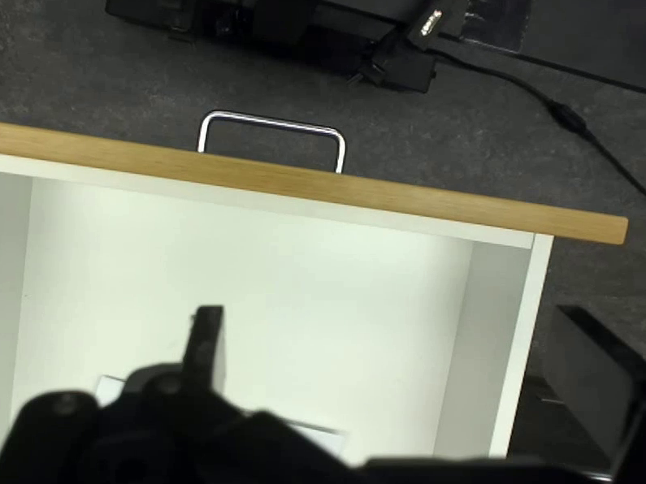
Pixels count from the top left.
1. What depth would a depth sensor at the camera report for pixel (97, 117) in centimeters?
roughly 113.4 centimetres
2. Depth check: which is nearer the camera, pixel (531, 312) or pixel (537, 321)?
pixel (531, 312)
3. Could you estimate how far pixel (254, 313) is from the camera in centimeters?
roughly 49.4 centimetres
4. Please report the distance between the lens and pixel (482, 13). [centimeters]
roughly 45.5 centimetres
5. What's the as-the-crow-flies distance from pixel (415, 346) to pixel (254, 313) in centimeters?
roughly 14.1 centimetres
6. How far is pixel (426, 131) from where the picture was taken in centimeters?
roughly 122.5 centimetres
7. Camera-to-pixel (415, 346) range in centimeters?
roughly 51.7 centimetres
